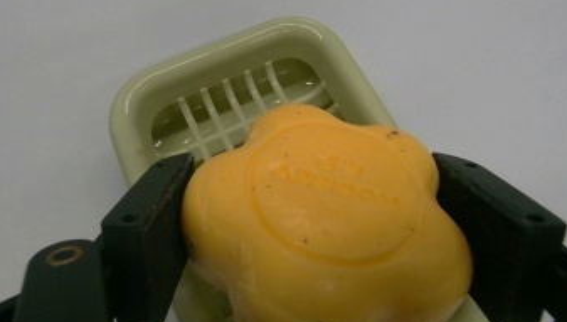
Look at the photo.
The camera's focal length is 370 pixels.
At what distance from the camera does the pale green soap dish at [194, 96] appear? 13.3 cm
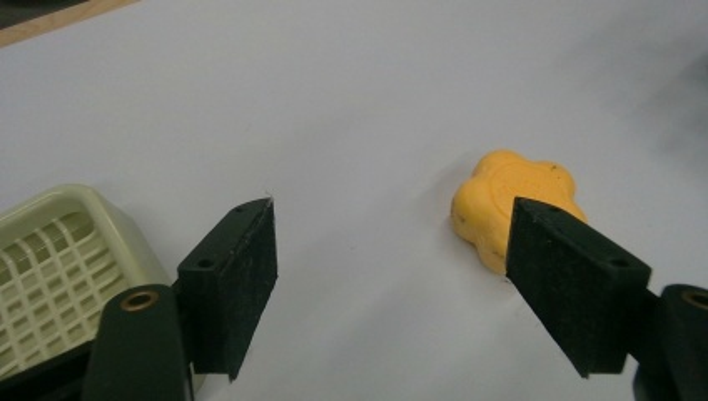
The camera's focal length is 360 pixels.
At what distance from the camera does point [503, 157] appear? 18.9 cm
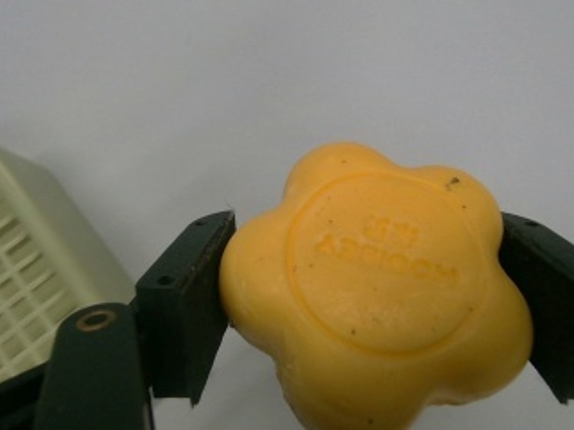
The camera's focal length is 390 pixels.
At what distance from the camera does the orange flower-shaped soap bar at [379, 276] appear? 6.5 cm
